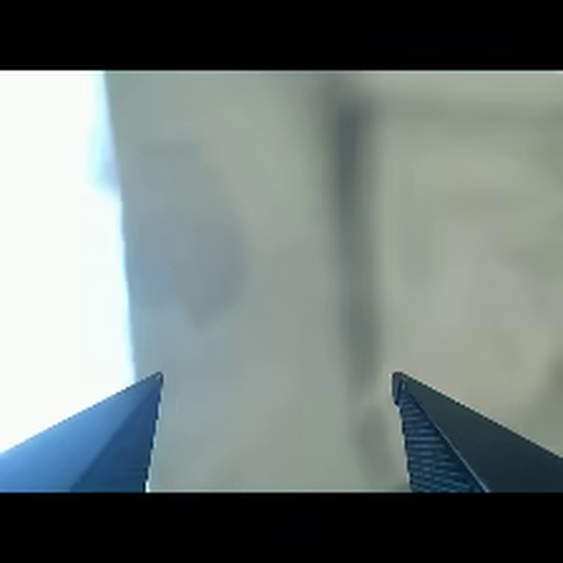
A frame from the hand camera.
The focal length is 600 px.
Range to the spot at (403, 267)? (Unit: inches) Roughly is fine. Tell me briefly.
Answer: From the viewpoint of this photo, the spot at (403, 267) is 12 in away.
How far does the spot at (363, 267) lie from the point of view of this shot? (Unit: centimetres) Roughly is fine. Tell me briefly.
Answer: From the lens, the spot at (363, 267) is about 30 cm away.
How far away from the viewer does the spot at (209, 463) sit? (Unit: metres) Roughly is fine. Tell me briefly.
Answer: From where the picture was taken, the spot at (209, 463) is about 0.26 m away.
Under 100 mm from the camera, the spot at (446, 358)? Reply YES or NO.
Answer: NO.
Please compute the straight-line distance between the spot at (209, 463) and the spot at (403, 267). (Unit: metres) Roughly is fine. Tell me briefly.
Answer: The Euclidean distance from the spot at (209, 463) to the spot at (403, 267) measures 0.14 m.
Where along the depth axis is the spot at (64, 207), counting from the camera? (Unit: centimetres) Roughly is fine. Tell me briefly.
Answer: Measured from the camera, the spot at (64, 207) is 24 cm away.
